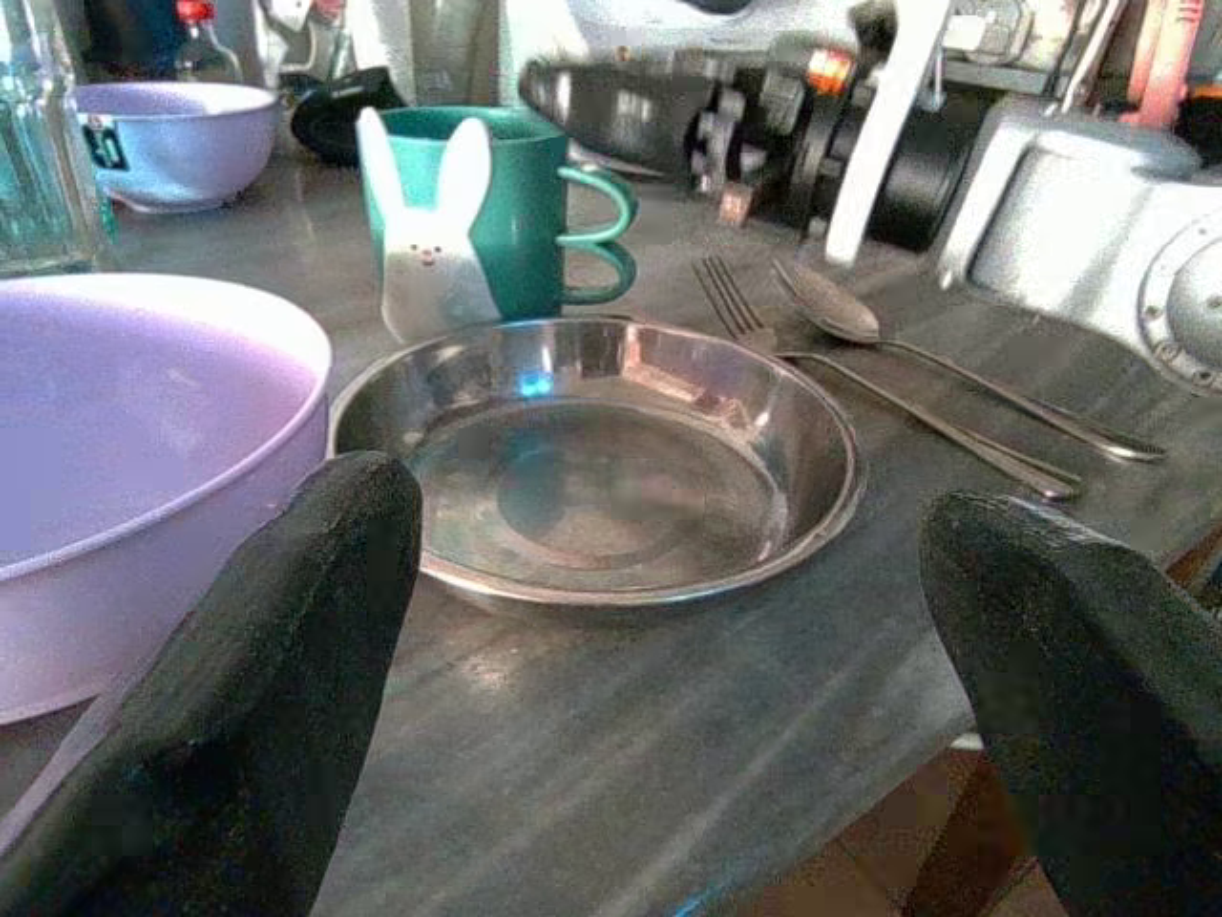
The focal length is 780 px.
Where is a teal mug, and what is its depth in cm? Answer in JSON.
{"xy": [464, 186], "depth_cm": 26.5}
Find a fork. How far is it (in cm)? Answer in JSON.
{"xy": [1041, 476], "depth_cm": 26.8}
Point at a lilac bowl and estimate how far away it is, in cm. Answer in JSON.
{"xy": [163, 405], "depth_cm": 20.7}
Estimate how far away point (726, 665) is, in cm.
19.0
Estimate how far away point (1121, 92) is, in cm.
71.2
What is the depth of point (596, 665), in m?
0.187
